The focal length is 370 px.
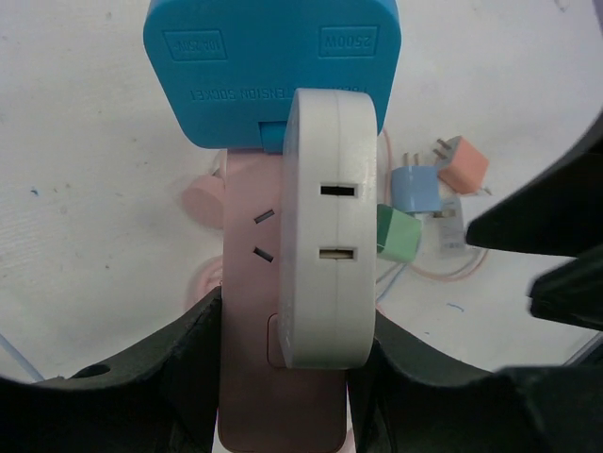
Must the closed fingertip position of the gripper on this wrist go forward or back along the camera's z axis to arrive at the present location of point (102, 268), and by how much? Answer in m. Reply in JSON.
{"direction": "forward", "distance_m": 0.094}

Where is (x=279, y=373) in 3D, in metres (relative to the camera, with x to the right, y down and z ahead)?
(-0.009, 0.045, 0.116)

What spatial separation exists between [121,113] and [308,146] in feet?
0.775

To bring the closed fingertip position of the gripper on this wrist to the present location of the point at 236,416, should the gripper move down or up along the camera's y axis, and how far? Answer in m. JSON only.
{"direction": "down", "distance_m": 0.035}

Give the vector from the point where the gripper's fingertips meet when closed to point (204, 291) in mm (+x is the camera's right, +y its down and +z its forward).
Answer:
(-67, 21, 120)

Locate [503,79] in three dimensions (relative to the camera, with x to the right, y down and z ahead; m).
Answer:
(0.235, -0.180, 0.436)

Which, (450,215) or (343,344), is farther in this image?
(450,215)

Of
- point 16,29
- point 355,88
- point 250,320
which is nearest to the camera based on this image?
point 355,88

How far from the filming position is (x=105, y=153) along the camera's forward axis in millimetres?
249

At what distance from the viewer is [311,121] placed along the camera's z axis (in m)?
0.072

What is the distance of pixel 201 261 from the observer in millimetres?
270

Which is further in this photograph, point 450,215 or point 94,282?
point 450,215

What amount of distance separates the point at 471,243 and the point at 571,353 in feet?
1.179

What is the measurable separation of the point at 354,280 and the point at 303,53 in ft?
0.174

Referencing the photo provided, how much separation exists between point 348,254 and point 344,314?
0.037 ft

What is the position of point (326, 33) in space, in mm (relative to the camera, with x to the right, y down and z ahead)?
(4, -43, 81)

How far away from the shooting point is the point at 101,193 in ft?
0.805

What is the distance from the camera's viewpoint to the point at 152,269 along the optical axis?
255mm

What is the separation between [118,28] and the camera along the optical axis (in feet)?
0.852

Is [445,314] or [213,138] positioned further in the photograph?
[445,314]

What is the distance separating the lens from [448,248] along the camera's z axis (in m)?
0.374

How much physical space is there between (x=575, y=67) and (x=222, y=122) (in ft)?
1.954

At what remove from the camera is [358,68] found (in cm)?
8.8

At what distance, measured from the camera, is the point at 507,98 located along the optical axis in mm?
436

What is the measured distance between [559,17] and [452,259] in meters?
0.395

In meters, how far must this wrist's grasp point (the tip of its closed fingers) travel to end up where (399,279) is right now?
0.220

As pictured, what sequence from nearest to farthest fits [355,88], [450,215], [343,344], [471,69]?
1. [343,344]
2. [355,88]
3. [450,215]
4. [471,69]
